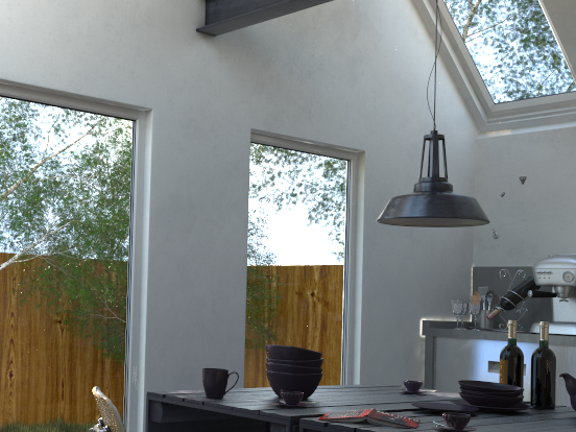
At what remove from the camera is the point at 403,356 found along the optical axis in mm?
6037

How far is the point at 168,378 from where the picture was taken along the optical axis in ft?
15.1

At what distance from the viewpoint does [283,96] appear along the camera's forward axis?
5.34 m

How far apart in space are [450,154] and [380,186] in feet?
2.57

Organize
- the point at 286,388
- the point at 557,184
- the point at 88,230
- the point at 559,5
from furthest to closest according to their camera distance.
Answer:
the point at 557,184, the point at 559,5, the point at 88,230, the point at 286,388

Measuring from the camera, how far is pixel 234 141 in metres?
5.04

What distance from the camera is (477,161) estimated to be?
6.70 meters

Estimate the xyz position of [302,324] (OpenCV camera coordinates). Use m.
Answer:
(0.07, 0.64, 5.47)

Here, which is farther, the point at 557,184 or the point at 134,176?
the point at 557,184

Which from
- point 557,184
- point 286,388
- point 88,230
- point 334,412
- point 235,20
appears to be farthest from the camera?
point 557,184

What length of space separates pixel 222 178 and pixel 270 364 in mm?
1561

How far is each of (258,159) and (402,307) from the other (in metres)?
1.48

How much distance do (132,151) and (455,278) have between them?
2750mm

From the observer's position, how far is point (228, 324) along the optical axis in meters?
4.94

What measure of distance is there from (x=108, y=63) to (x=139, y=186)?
0.63 meters

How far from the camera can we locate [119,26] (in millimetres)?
4500

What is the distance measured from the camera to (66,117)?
14.3 feet

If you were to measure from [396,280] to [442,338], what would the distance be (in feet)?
1.60

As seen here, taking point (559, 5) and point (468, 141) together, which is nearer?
point (559, 5)

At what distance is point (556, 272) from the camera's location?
5818mm

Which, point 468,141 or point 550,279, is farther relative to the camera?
point 468,141

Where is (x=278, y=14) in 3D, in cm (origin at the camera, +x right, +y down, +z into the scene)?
(-5, -98, 461)

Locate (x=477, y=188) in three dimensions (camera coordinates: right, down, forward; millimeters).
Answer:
(1269, -179, 6679)
